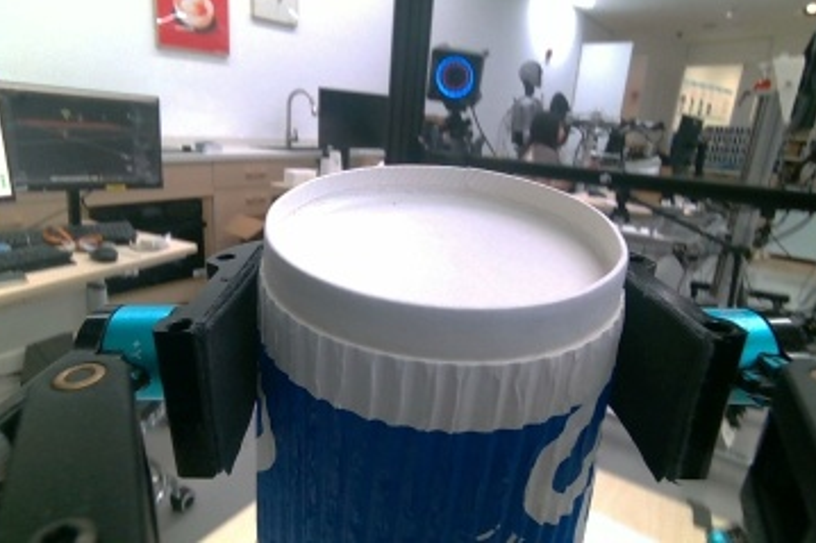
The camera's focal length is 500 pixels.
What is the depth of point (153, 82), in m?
2.719
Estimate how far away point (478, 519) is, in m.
0.070
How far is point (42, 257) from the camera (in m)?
1.353
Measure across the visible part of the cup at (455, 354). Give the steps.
Physical size ≈ 5.6 cm
Edges: (262, 354), (617, 354)
Size in pixels = 617 − 262 = 355 px
